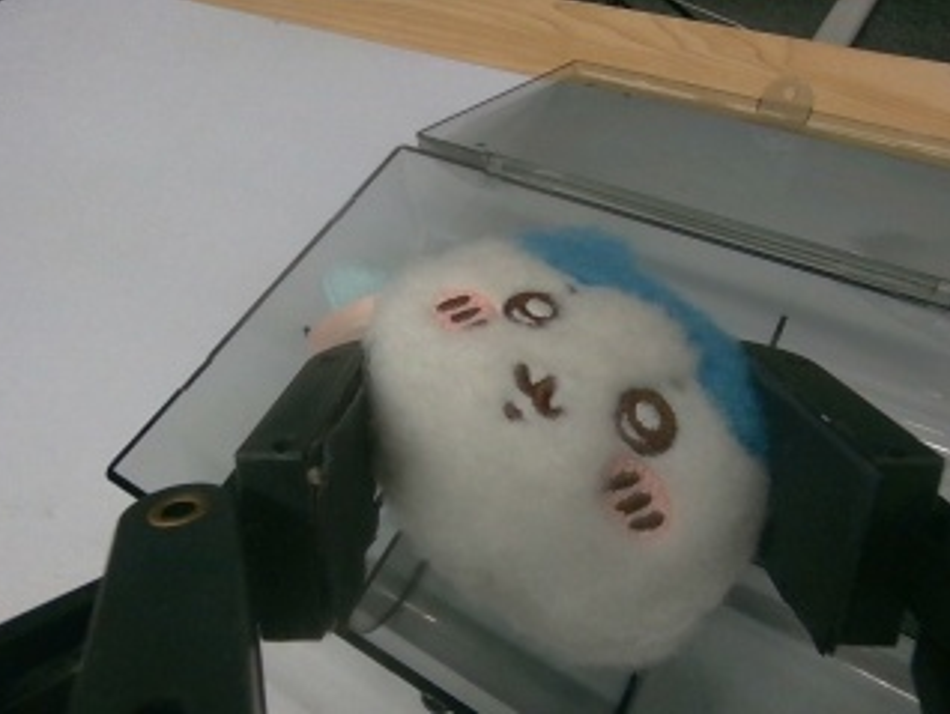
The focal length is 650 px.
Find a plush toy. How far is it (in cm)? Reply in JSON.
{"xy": [566, 407], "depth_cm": 7.1}
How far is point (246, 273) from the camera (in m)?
0.24
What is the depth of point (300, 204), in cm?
26.0
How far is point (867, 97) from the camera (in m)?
0.28
